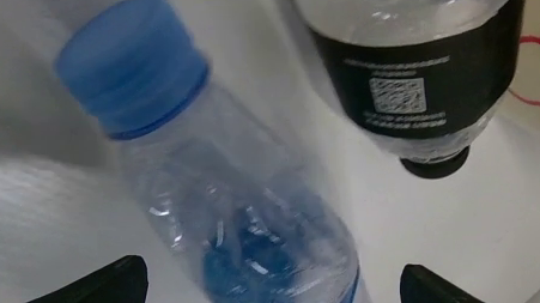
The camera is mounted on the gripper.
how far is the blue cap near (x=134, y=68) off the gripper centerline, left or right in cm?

Left 3.6cm

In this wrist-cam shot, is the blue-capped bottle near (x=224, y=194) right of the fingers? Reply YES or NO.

NO

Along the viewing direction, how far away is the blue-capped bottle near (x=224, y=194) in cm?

17.2cm

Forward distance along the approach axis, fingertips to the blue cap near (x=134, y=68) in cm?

2.9cm

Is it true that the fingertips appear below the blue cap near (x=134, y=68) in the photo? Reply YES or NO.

YES

